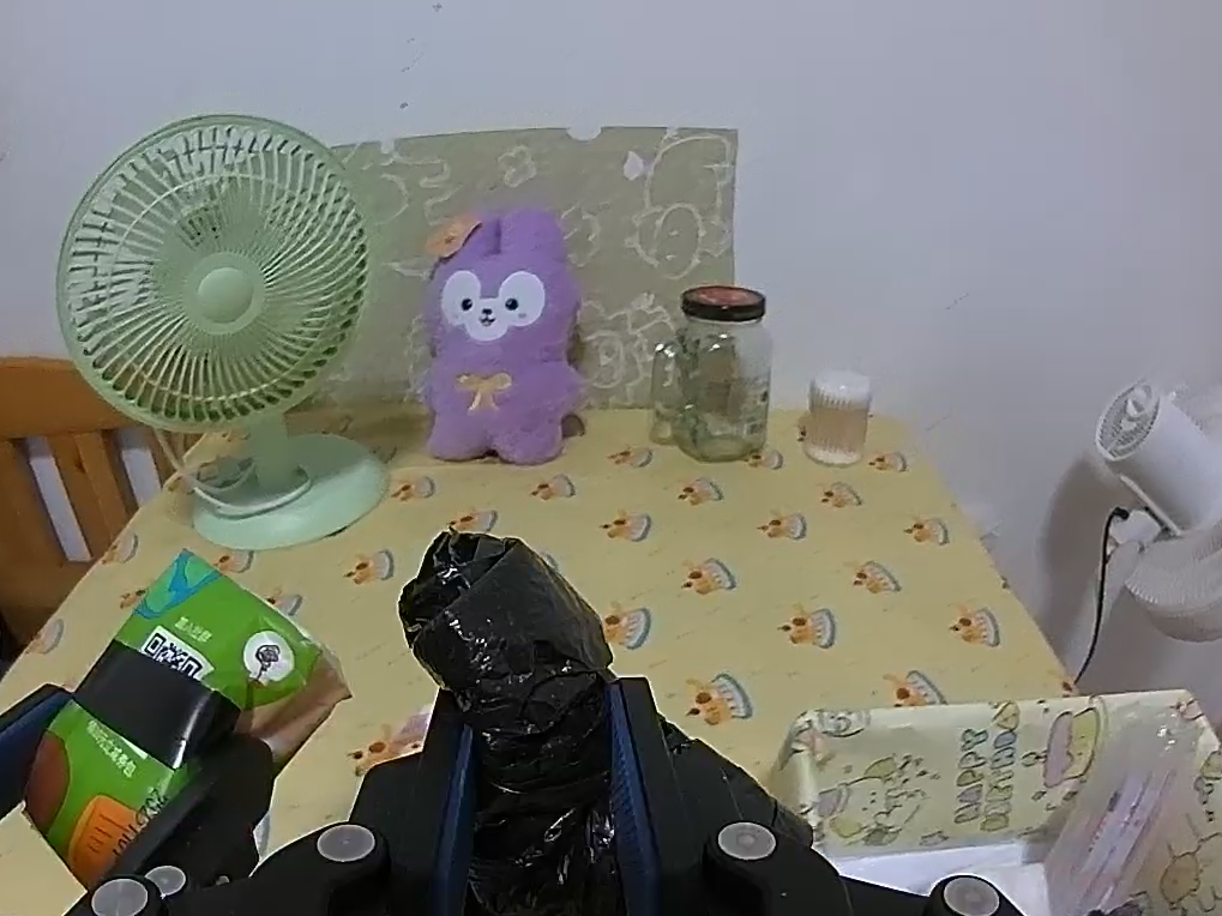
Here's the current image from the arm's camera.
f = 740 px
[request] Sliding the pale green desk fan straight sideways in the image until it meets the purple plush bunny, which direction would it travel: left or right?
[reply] right
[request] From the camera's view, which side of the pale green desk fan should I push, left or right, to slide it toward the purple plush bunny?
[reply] left
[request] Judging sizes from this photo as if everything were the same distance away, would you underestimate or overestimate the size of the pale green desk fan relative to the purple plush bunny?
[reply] overestimate
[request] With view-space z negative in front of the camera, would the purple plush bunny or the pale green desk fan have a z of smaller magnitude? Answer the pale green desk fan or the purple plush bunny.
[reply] the pale green desk fan
